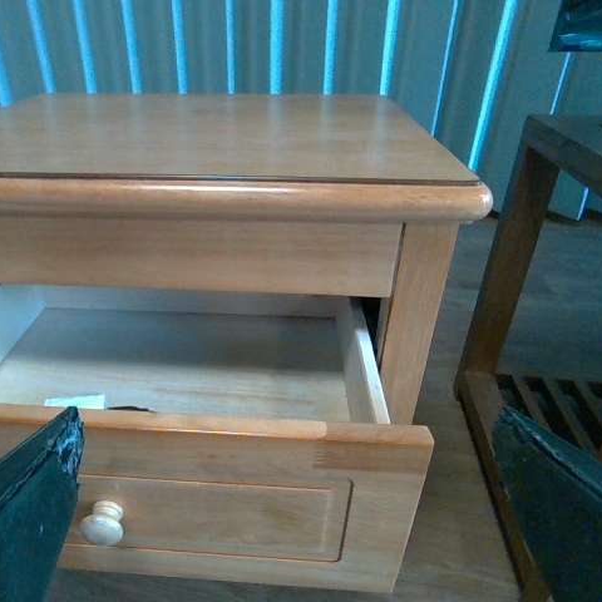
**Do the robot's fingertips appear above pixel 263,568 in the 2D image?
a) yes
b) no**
a

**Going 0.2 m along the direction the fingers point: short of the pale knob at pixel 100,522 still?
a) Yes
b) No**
b

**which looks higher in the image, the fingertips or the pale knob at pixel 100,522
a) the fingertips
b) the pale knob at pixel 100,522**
a

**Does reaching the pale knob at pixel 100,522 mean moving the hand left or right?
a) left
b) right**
a

